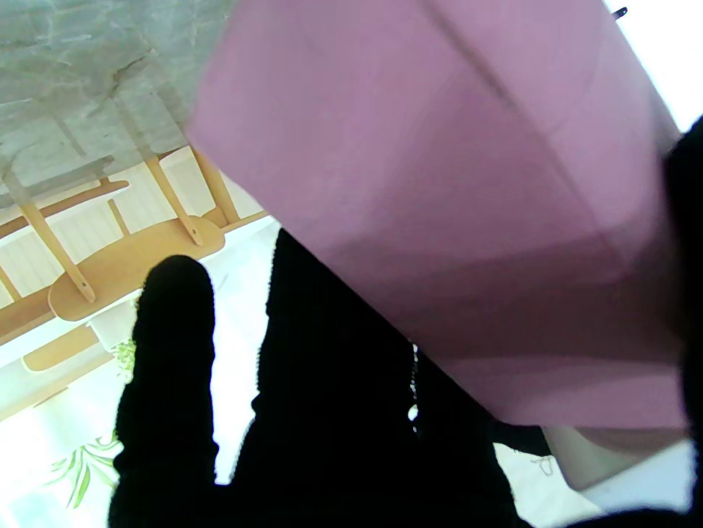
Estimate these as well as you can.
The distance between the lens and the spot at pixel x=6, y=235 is 41.0 centimeters.
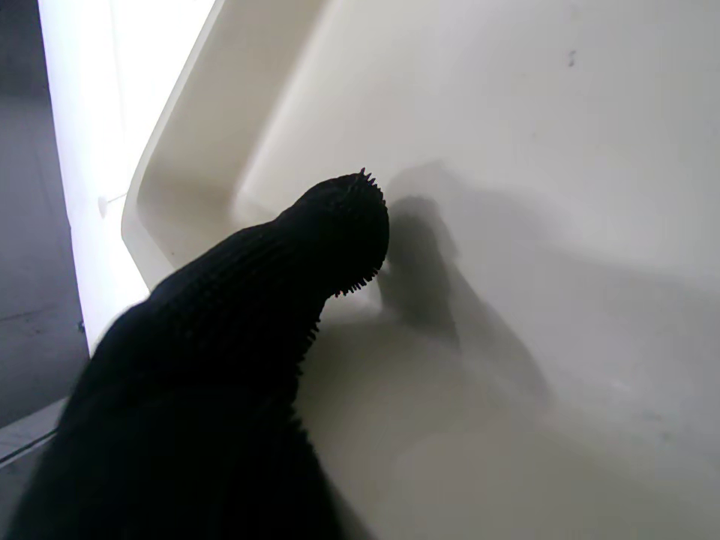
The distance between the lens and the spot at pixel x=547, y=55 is 9.7 centimeters.
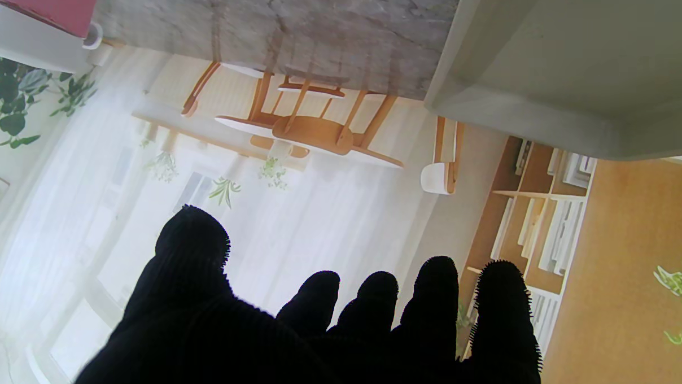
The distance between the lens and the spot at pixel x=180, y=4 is 40.6 centimeters.
